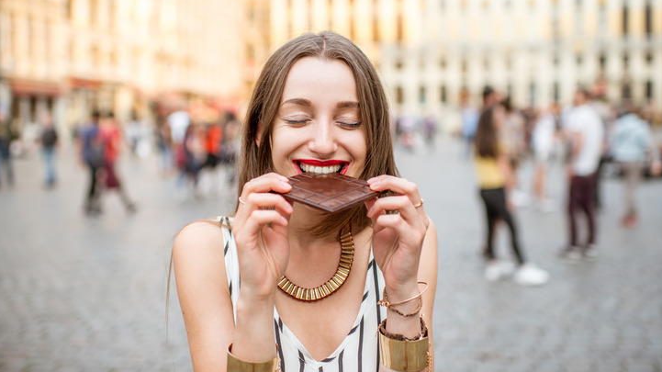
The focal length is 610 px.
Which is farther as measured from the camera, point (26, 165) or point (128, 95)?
point (128, 95)

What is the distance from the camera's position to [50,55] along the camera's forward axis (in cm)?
3570

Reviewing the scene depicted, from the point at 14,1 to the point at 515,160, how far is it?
32.9 m

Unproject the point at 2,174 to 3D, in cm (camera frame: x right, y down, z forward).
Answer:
(-989, -33, 1824)

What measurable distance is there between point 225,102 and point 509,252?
4002 cm

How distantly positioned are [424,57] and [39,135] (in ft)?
176

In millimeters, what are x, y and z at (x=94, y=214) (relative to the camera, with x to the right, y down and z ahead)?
(-4303, 518, 11024)

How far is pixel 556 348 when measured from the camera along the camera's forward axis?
176 inches

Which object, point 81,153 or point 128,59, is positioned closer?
point 81,153

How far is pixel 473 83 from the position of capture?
244 ft

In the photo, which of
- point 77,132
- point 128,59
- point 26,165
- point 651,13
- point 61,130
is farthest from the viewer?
point 651,13

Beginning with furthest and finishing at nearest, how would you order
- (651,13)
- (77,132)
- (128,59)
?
(651,13) → (128,59) → (77,132)

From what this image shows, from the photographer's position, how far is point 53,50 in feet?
118

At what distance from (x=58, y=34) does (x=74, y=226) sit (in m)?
30.3

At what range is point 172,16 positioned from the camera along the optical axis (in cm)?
4989

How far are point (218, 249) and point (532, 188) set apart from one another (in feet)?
45.0

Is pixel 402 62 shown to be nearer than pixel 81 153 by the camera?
No

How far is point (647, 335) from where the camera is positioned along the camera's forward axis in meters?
4.72

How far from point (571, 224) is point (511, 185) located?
140 centimetres

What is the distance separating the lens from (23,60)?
33.2 metres

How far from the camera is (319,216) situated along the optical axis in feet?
6.01

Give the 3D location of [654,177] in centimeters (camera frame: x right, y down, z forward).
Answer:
(839, -21, 1591)

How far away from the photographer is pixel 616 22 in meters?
71.8
